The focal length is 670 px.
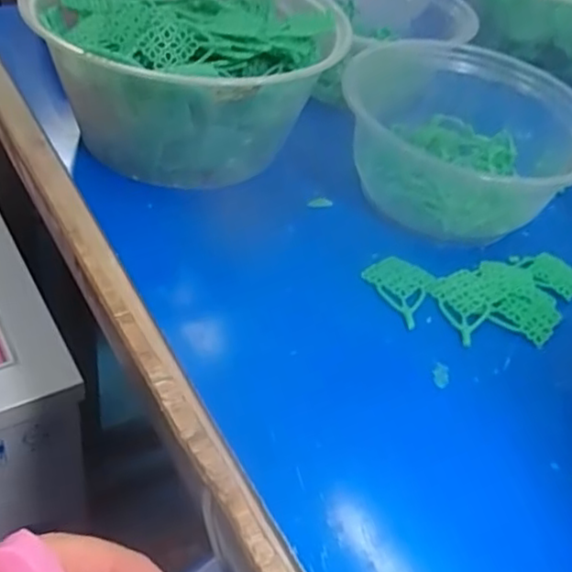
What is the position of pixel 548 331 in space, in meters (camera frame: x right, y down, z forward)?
(0.121, 0.021, 0.316)

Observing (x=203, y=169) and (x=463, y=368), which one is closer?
(x=463, y=368)

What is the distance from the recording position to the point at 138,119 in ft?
1.034

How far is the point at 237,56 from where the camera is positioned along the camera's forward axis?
336 mm

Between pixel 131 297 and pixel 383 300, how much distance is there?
0.380 ft

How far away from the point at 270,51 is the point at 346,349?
162 millimetres

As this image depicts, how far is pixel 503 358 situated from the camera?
301 millimetres

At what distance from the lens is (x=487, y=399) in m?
0.284

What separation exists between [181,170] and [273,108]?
56mm

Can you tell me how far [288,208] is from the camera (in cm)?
35.7

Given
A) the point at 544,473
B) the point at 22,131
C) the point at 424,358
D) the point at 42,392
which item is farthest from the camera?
the point at 42,392

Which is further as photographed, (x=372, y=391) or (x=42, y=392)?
(x=42, y=392)

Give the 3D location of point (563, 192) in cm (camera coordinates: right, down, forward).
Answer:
(16.6, -5.6, 40.7)

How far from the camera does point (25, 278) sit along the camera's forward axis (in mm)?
504

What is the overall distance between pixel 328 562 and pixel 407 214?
0.619 ft

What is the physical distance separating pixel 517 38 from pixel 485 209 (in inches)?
8.43

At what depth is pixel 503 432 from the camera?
0.899ft

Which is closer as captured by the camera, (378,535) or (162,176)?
(378,535)

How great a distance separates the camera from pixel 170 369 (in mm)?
271

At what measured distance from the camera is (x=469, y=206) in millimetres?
336

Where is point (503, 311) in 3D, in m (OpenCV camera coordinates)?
(0.101, 0.012, 0.317)

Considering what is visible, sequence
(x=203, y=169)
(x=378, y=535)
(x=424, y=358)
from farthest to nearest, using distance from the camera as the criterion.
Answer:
1. (x=203, y=169)
2. (x=424, y=358)
3. (x=378, y=535)

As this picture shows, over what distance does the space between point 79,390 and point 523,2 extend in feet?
1.362
